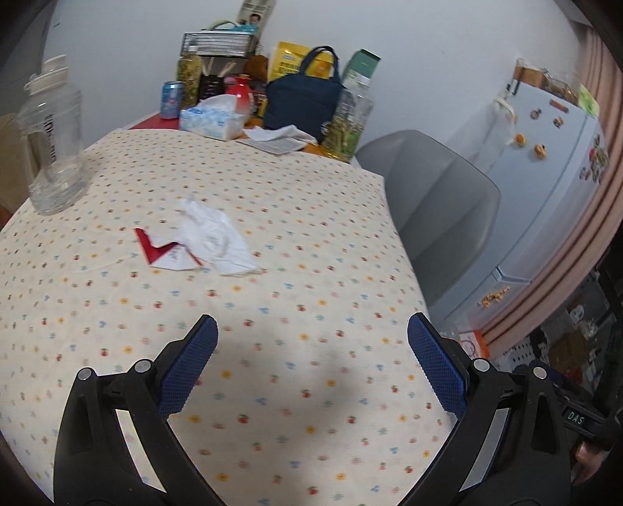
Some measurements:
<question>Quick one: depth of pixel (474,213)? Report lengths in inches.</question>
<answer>19.9</answer>
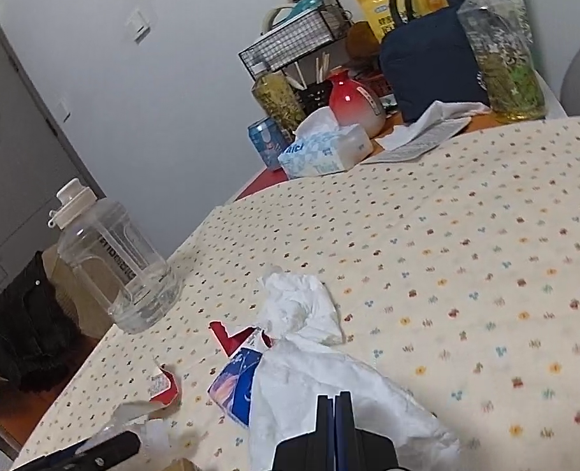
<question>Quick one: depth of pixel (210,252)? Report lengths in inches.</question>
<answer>24.6</answer>
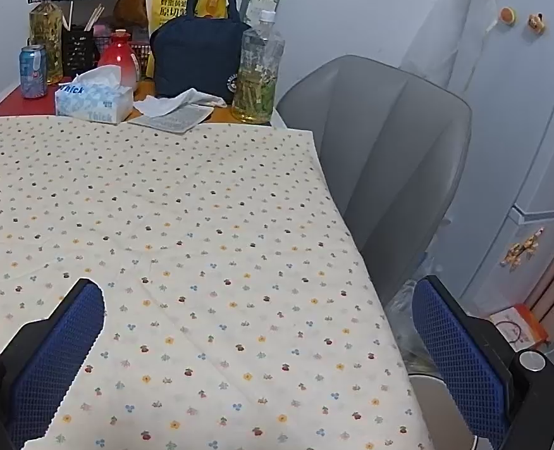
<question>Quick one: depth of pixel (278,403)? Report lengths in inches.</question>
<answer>12.5</answer>
